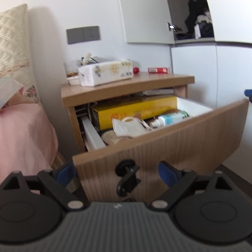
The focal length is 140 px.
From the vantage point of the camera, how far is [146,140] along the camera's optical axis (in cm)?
14.2

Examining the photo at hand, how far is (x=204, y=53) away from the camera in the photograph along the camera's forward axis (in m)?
0.616

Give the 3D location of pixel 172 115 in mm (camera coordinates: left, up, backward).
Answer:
(-134, 32, -404)

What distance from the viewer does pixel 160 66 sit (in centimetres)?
85.5

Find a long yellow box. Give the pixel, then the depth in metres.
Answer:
(135, 111), 0.380 metres

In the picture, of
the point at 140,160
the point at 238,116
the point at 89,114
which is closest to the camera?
the point at 140,160

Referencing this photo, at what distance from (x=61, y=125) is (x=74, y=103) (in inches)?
19.48

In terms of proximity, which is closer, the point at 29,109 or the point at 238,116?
the point at 238,116

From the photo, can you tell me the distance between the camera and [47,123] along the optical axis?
46.6 cm

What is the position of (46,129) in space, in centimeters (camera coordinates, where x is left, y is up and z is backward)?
(26.0, -1.0, -42.2)

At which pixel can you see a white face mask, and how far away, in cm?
[130, 125], 33.0 cm

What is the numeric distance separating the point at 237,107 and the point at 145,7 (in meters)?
0.802

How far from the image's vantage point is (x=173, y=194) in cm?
6.7

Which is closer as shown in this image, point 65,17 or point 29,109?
point 29,109

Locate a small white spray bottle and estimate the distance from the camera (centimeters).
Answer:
(170, 119), 39.1 centimeters

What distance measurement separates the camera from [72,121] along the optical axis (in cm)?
32.1

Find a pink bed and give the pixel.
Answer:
[3,139]

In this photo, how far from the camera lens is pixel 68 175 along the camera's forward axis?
111 millimetres

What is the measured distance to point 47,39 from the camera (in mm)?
532

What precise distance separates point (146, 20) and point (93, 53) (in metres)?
0.390

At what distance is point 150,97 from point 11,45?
0.592 metres
